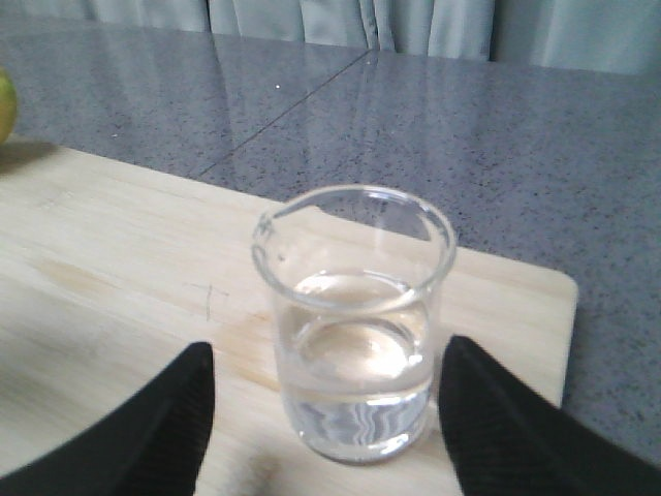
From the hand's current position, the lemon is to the left.
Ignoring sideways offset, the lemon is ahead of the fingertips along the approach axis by 0.185 meters.
